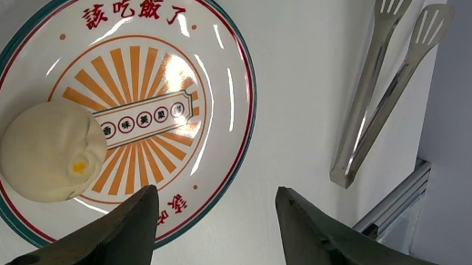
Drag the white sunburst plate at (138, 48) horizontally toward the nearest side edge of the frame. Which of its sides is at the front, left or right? Left.
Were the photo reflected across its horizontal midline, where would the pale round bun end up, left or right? Left.
